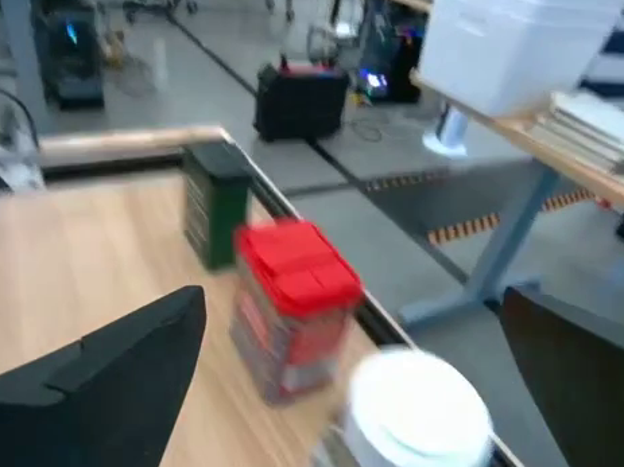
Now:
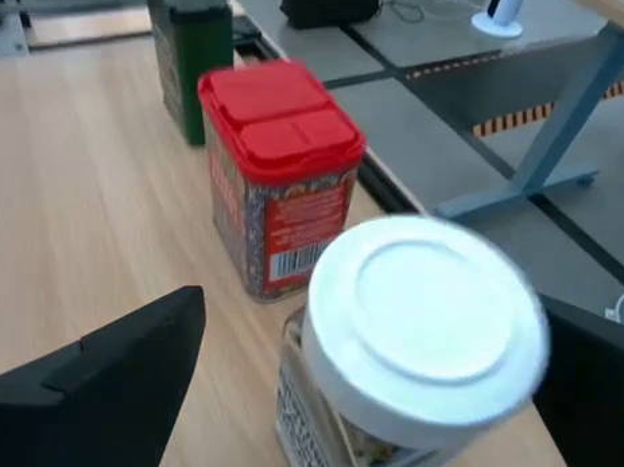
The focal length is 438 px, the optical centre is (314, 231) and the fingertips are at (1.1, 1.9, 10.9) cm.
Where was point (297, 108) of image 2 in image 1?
[312, 259]
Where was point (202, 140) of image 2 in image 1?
[220, 268]
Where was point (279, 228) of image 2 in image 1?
[298, 349]
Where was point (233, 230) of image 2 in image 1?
[257, 348]
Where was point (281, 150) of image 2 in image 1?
[305, 293]
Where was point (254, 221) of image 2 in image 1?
[281, 344]
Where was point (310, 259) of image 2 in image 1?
[317, 372]
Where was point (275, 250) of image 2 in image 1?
[293, 366]
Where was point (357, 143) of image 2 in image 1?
[357, 285]
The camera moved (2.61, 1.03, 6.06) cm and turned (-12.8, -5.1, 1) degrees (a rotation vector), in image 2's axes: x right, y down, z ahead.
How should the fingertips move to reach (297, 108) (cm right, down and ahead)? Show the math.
Same point in image 1: (312, 259)
Lens distortion: small
With the camera's turn undone = (312, 259) rotated by (12.8, 5.1, -1) degrees = (351, 160)
Disparity in x = 351 - 297 = 54 px
Pixels from centre = 351 - 314 = 37 px
Depth = (focal length * move right - pixels from centre * move ahead) / disparity = (438 * 2.61 - 37 * 6.06) / 54 = (1143.18 - 224.22) / 54 = 918.96 / 54 = 17.0 cm
Right of the camera = (x - centre x) * depth / focal length = (297 - 314) * 17.0 / 438 = -0.7 cm
Down from the camera = (y - centre y) * depth / focal length = (108 - 231) * 17.0 / 438 = -4.8 cm
Offset = (right, down, depth) - fingertips = (-0.7, -4.8, 17.0) - (1.1, 1.9, 10.9) = (-1.8, -6.7, 6.1) cm
Is that point where the fingertips would close? no
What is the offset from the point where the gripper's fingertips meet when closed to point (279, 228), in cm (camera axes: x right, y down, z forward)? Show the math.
Same point in image 1: (298, 349)
Lens distortion: small
With the camera's turn undone = (298, 349) rotated by (12.8, 5.1, -1) degrees = (338, 248)
Disparity in x = 338 - 279 = 59 px
Pixels from centre = 338 - 314 = 24 px
Depth = (focal length * move right - pixels from centre * move ahead) / disparity = (438 * 2.61 - 24 * 6.06) / 59 = (1143.18 - 145.44) / 59 = 997.74 / 59 = 16.9 cm
Right of the camera = (x - centre x) * depth / focal length = (279 - 314) * 16.9 / 438 = -1.4 cm
Down from the camera = (y - centre y) * depth / focal length = (228 - 231) * 16.9 / 438 = -0.1 cm
Offset = (right, down, depth) - fingertips = (-1.4, -0.1, 16.9) - (1.1, 1.9, 10.9) = (-2.5, -2.0, 6.0) cm
Is that point where the fingertips would close? no
